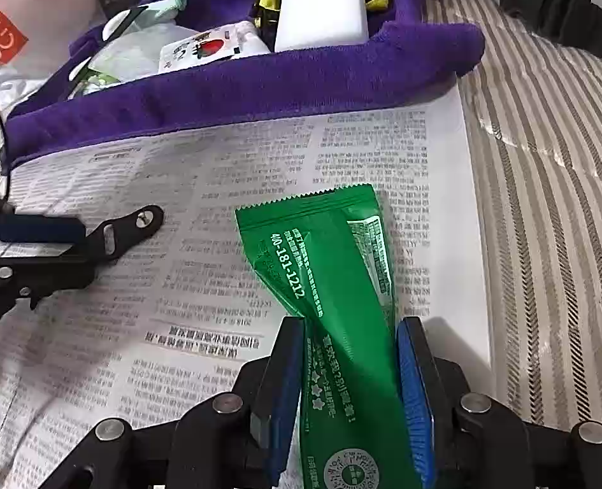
Operator: Is the white foam block at <320, 8> out past 20 in from the camera?
Robot: no
Operator: Is the folded purple plush towel at <247, 88> out past 4.3 in from the camera?
Robot: yes
Operator: Is the spot at pixel <458, 297> out past 2.6 in from the camera?
Robot: yes
Operator: Is the crinkled green foil sachet at <343, 305> out past 2 in from the camera?
Robot: yes
